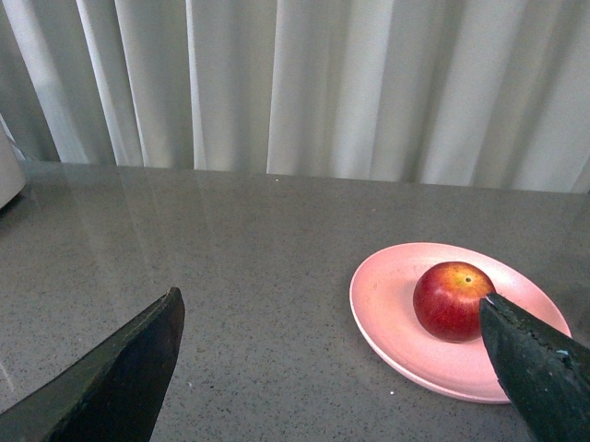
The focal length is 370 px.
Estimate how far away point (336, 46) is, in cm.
61.6
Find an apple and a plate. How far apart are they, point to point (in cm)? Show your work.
Apple: at (452, 287), depth ≈ 35.3 cm
Plate: at (417, 363), depth ≈ 36.0 cm
Offset across the image ≈ 8.2 cm
Depth offset = 36.0 - 35.3 = 0.7 cm
Total distance = sqrt(offset across the image^2 + depth offset^2) = sqrt(8.2^2 + 0.7^2) = 8.2 cm
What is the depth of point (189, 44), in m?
0.601
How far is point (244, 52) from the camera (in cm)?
63.2
